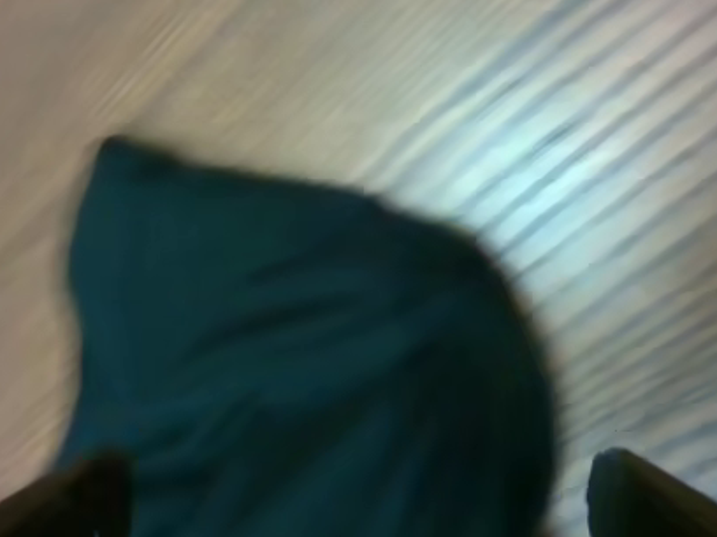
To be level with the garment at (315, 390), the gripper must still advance 0.109m.
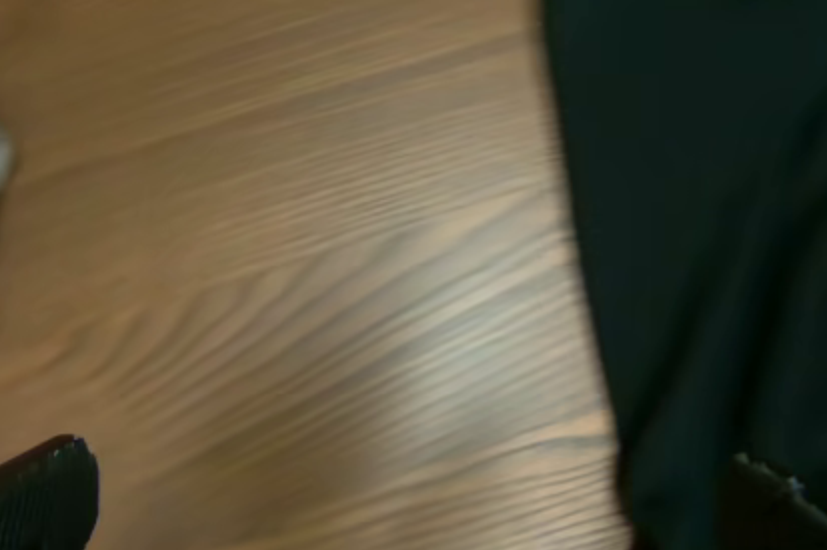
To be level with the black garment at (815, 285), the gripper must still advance 0.230m.
